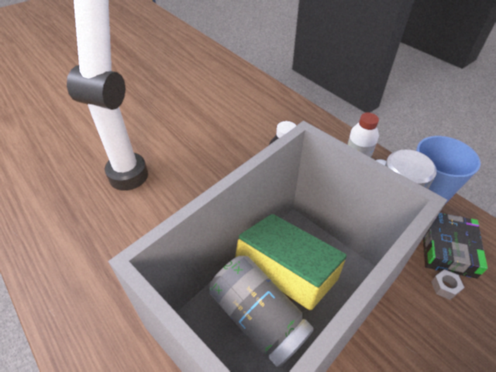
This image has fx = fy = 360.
| 3D distance between the box @ [455, 246] and the jar @ [260, 309] | 32.1cm |
| depth difference (point [351, 75] farther than the box @ [455, 246]) | 156.3cm |
| the jar @ [260, 309] distance from viewpoint | 37.3cm |
| the sponge @ [292, 259] depth estimate | 41.4cm |
| the nut @ [451, 280] depth value | 50.7cm |
